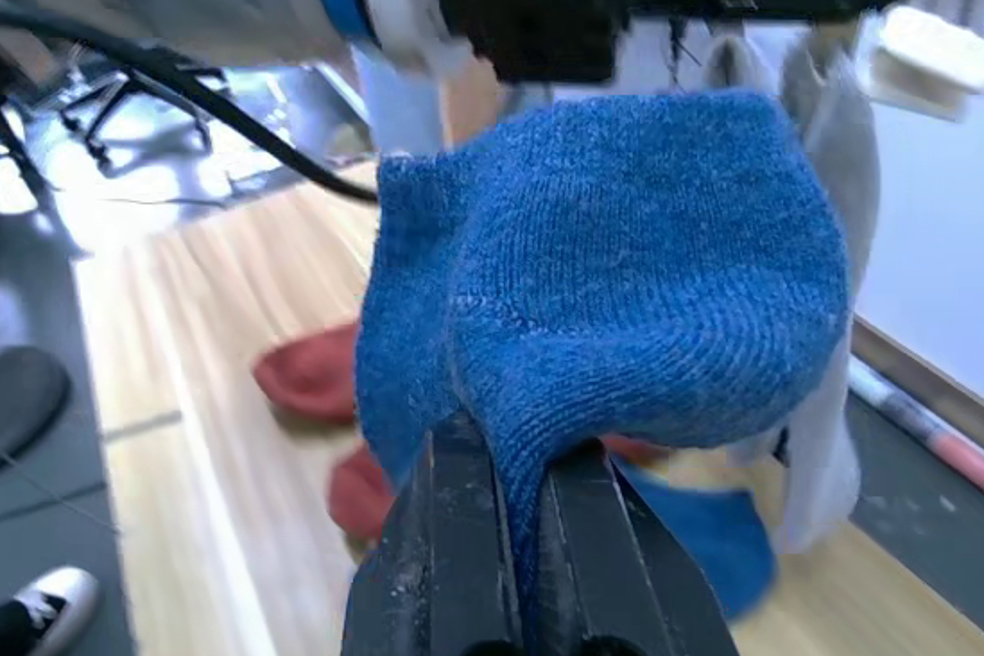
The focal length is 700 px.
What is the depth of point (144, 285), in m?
0.511
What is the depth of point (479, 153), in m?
0.112
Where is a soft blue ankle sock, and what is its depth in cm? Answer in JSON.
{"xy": [635, 280], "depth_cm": 9.5}
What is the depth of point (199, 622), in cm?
30.6
